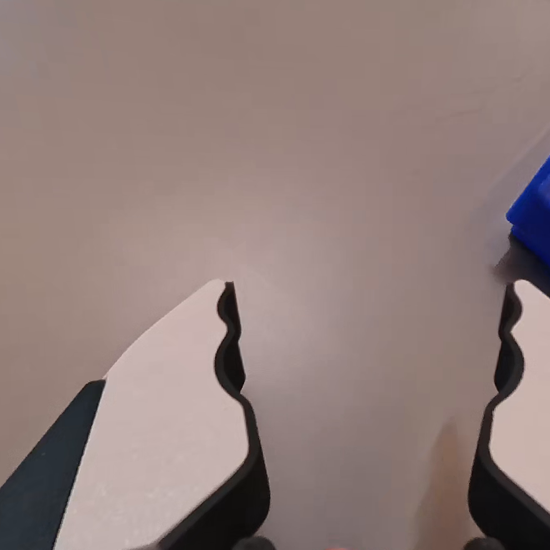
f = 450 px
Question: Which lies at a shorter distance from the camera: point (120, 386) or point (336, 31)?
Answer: point (120, 386)

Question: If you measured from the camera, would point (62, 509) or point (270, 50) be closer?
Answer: point (62, 509)

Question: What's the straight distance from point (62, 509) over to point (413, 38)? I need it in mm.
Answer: 319 millimetres

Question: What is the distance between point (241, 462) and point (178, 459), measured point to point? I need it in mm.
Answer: 10 millimetres

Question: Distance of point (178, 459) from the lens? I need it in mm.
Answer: 75 millimetres

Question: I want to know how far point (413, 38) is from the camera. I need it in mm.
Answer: 295 millimetres

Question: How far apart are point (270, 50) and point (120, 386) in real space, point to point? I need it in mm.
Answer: 245 millimetres

